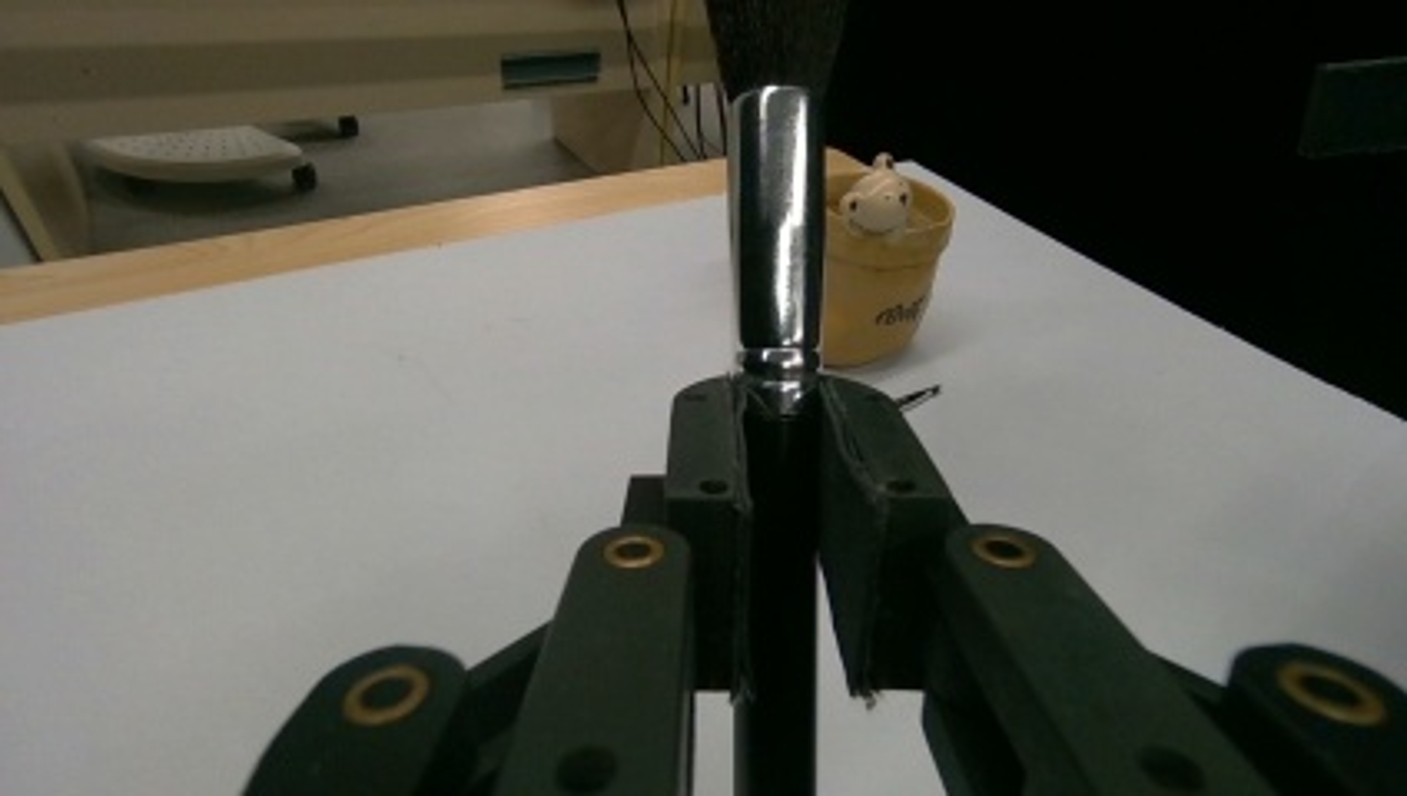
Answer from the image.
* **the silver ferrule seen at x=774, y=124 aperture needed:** 11 mm.
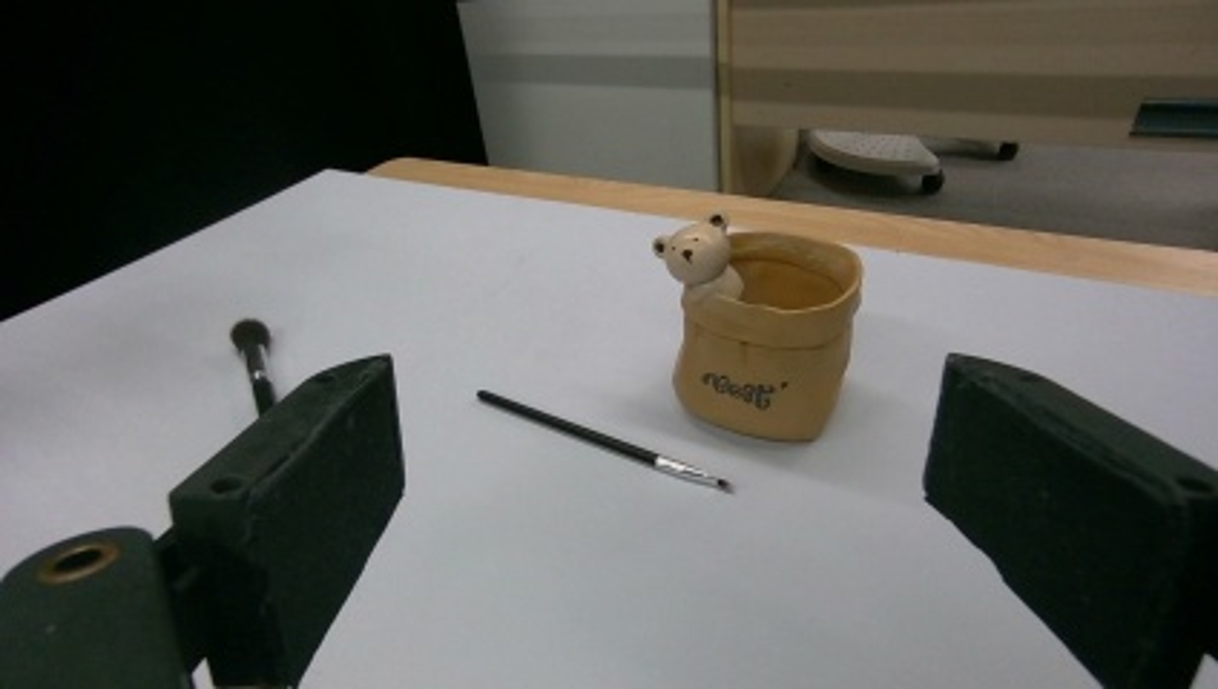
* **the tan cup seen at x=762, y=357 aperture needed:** 71 mm.
